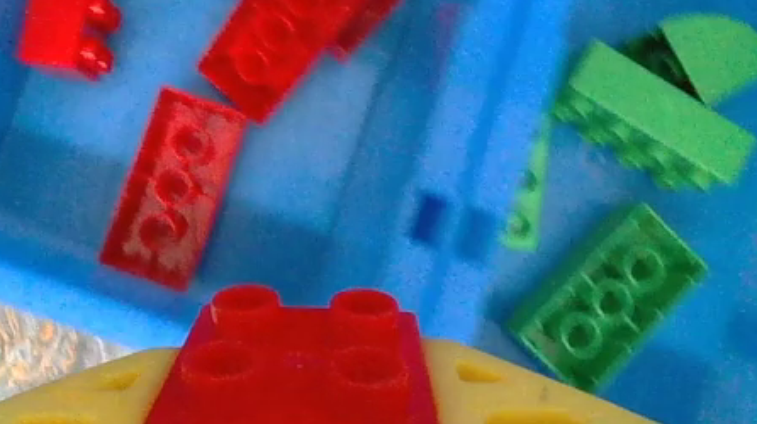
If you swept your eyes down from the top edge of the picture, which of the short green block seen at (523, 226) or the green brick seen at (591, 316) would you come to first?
the short green block
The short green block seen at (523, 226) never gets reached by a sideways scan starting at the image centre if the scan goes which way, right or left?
left
